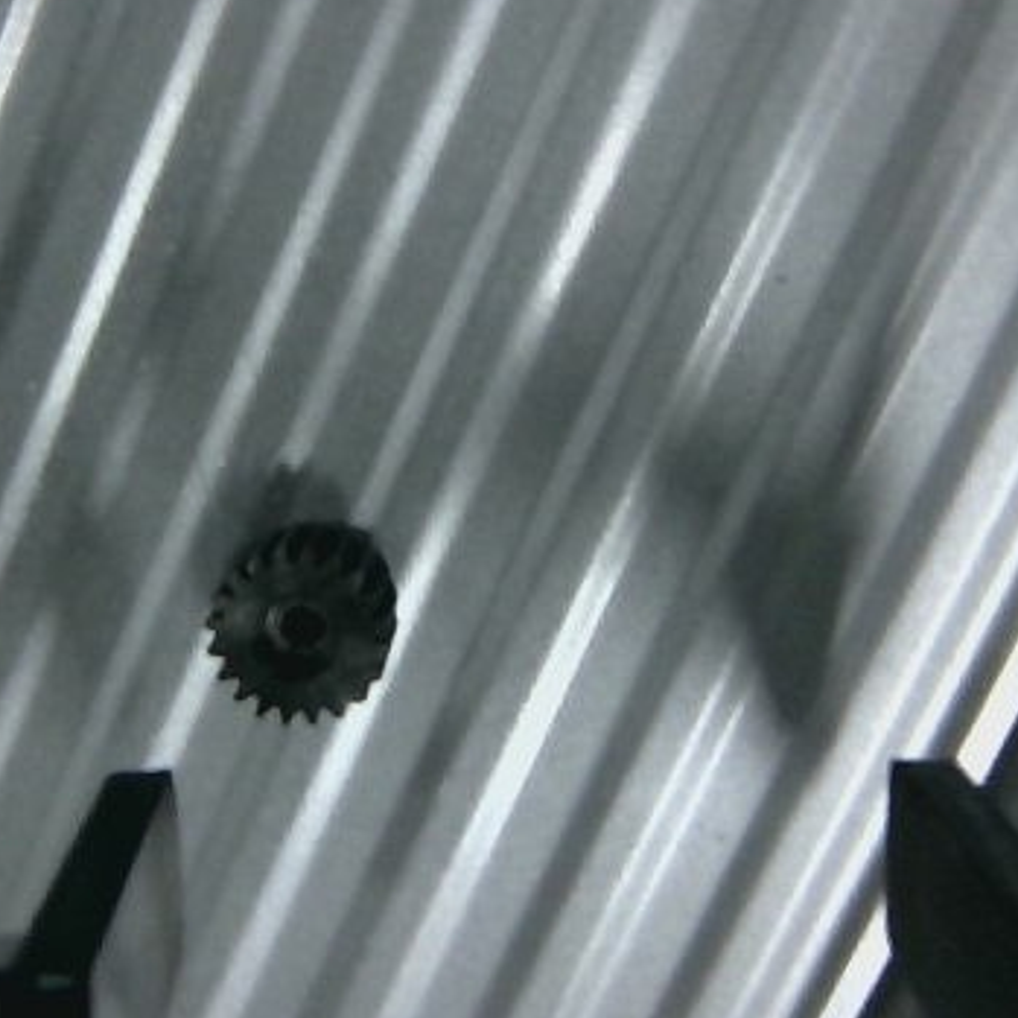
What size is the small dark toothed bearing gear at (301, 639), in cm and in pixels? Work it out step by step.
Actual size ≈ 2.2 cm
Edge pixels: (301, 523), (301, 713)
Size in the image = 713 - 523 = 190 px
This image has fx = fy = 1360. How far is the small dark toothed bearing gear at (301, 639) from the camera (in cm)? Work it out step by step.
Depth = focal length × actual size / size in the image = 1360 × 2.2 / 190 = 15.7 cm
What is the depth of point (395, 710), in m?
0.169
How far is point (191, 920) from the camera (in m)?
0.173
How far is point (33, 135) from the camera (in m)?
0.162
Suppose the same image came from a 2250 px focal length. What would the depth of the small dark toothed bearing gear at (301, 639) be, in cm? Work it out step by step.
Depth = focal length × actual size / size in the image = 2250 × 2.2 / 190 = 26.1 cm
